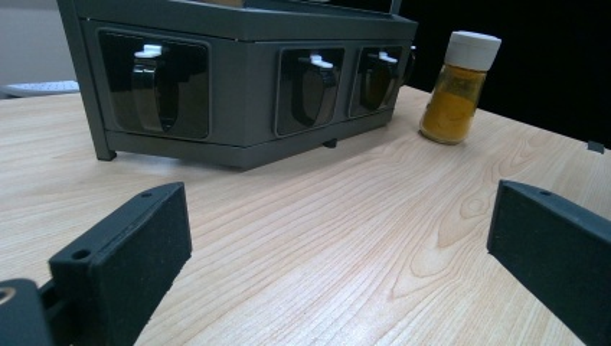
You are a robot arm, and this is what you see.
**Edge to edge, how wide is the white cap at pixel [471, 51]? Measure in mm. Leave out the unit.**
53

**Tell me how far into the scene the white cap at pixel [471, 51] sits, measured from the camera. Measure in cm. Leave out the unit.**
37.0

